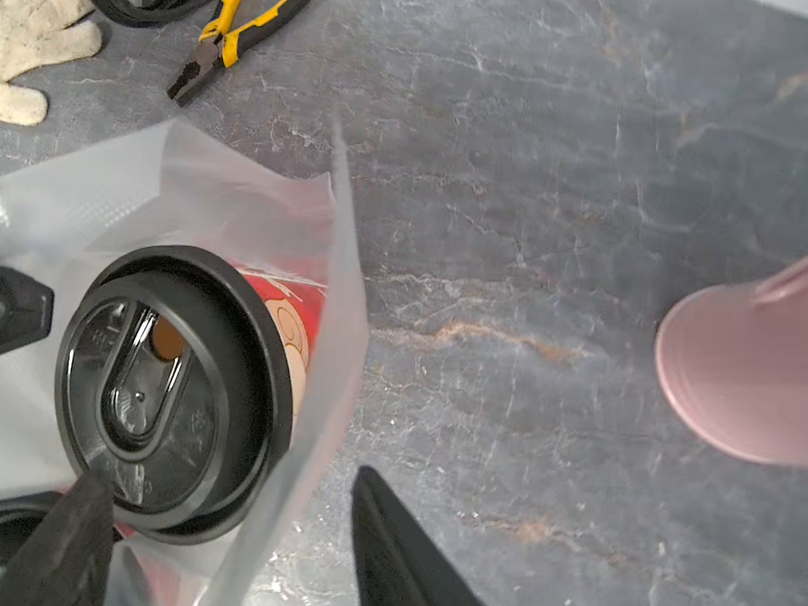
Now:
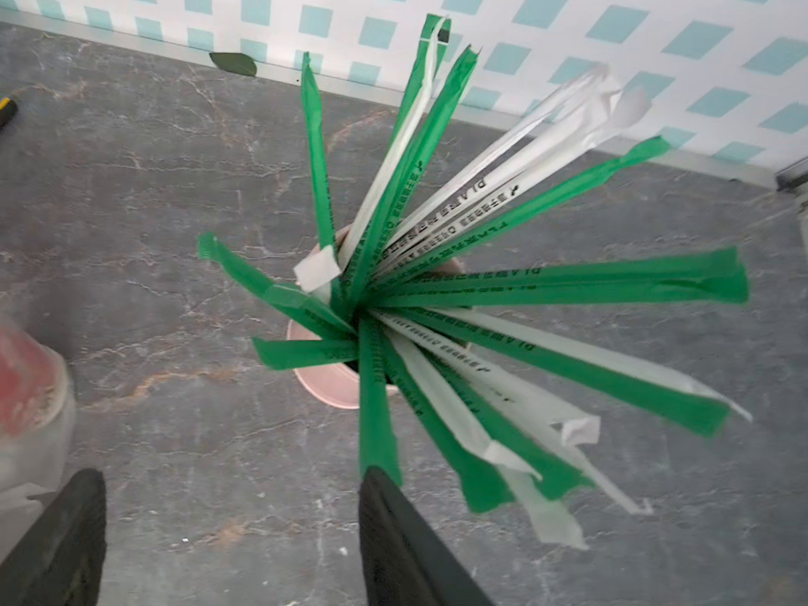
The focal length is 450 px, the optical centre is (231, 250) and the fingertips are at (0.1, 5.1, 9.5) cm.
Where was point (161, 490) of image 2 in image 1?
[454, 451]
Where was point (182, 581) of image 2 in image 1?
[464, 554]
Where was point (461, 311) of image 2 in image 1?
out of view
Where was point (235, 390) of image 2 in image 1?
[567, 374]
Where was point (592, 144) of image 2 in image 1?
out of view
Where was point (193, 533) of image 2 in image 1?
[485, 511]
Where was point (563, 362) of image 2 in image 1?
out of view
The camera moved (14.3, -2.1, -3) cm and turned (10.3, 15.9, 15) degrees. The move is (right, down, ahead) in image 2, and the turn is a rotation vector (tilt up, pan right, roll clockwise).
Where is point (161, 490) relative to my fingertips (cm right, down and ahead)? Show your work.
Match in image 1: (454, 451)
Lens distortion: small
Corrected for the turn = (454, 451) rotated by (-10.3, -15.9, -15) degrees = (379, 478)
Disparity in x = 379 - 161 = 218 px
Pixels from centre = 379 - 231 = 148 px
Depth = (focal length · move right - pixels from centre · move ahead) / disparity = (450 · 14.3 - 148 · (-3)) / 218 = (6435 - (-444)) / 218 = 6879 / 218 = 31.6 cm
Right of the camera ≈ -4.9 cm
Down from the camera ≈ 15.8 cm
Offset = (right, down, depth) - fingertips = (-4.9, 15.8, 31.6) - (0.1, 5.1, 9.5) = (-5.0, 10.7, 22.1) cm
If I closed now, would that point be between the fingertips? no
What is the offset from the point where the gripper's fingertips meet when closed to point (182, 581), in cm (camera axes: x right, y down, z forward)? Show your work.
Match in image 1: (464, 554)
Lens distortion: small
Corrected for the turn = (464, 554) rotated by (-10.3, -15.9, -15) degrees = (420, 579)
Disparity in x = 420 - 182 = 238 px
Pixels from centre = 420 - 231 = 189 px
Depth = (focal length · move right - pixels from centre · move ahead) / disparity = (450 · 14.3 - 189 · (-3)) / 238 = (6435 - (-567)) / 238 = 7002 / 238 = 29.4 cm
Right of the camera ≈ -3.2 cm
Down from the camera ≈ 20.2 cm
Offset = (right, down, depth) - fingertips = (-3.2, 20.2, 29.4) - (0.1, 5.1, 9.5) = (-3.3, 15.1, 19.9) cm
If I closed now, would that point be between the fingertips? no
